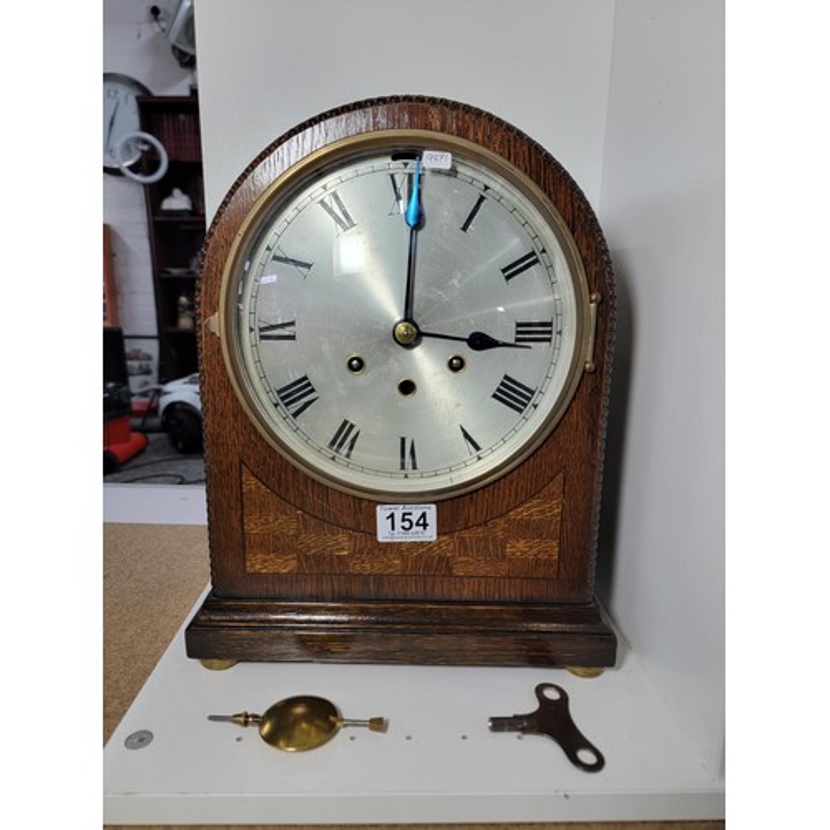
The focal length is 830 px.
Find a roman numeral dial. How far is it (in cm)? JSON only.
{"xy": [405, 322], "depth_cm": 53.8}
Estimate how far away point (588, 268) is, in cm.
53.0
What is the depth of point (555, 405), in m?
0.542
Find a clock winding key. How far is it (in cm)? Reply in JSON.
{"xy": [553, 727], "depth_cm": 51.9}
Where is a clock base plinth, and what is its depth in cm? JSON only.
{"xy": [400, 633], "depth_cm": 56.2}
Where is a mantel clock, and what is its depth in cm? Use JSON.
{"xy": [405, 395], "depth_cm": 55.3}
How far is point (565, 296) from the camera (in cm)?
53.8
